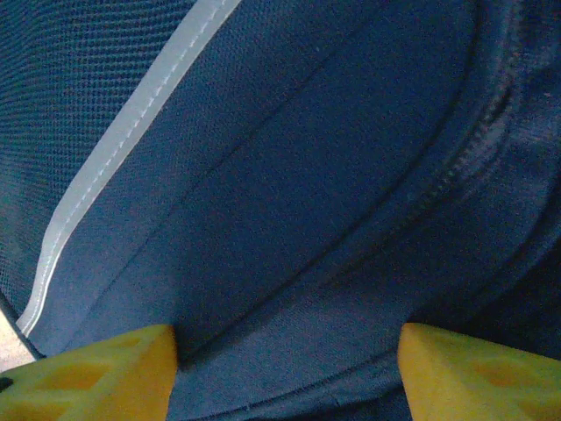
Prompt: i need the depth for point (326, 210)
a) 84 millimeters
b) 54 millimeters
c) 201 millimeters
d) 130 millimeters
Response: a)

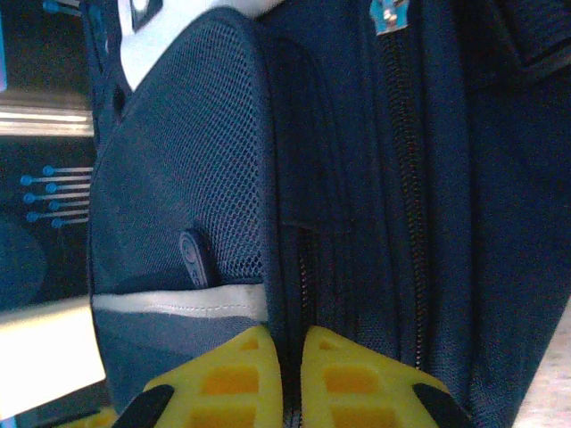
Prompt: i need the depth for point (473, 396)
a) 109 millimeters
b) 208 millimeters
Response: a)

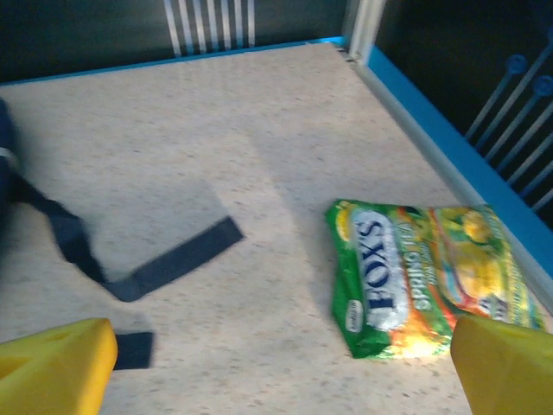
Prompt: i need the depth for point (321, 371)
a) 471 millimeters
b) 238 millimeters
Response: b)

